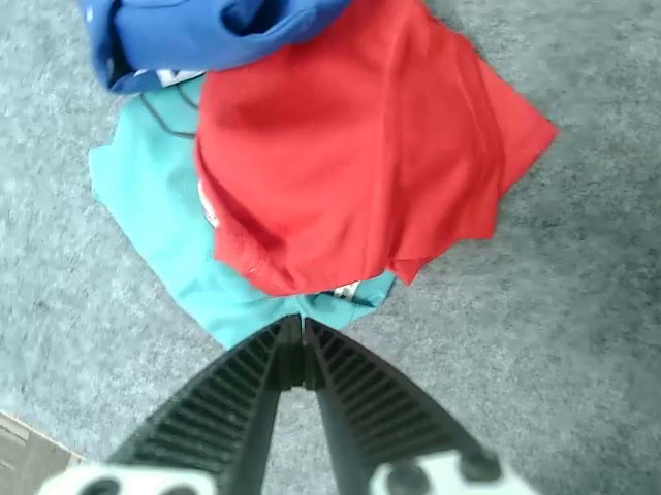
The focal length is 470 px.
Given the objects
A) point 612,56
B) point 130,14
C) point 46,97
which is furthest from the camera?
point 46,97

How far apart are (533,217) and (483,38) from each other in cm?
9.7

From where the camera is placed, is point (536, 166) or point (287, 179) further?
point (536, 166)

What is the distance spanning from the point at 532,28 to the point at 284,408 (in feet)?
0.81

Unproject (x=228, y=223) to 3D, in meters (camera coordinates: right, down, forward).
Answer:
(-0.041, -0.011, 0.192)

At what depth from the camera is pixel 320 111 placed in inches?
7.73

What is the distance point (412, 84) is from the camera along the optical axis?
0.677ft

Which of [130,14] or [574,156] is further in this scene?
[574,156]

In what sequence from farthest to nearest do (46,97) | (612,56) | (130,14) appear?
(46,97)
(612,56)
(130,14)

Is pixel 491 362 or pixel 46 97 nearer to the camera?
pixel 491 362

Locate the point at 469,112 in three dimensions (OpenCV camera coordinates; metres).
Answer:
(0.067, -0.065, 0.221)

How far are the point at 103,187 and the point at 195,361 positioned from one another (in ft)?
0.37

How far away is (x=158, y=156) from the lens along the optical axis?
0.23 m

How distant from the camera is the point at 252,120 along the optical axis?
0.642 ft

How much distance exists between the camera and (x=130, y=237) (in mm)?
245

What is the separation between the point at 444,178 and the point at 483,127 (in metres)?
0.04

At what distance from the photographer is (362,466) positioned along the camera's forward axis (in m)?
0.08

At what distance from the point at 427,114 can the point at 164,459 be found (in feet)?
0.57

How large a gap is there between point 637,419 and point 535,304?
76 mm

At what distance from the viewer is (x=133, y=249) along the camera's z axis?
283mm

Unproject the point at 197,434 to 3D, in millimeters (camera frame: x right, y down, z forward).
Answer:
(-24, 34, 85)

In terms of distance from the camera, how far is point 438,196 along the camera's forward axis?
0.708ft

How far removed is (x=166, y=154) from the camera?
229 mm
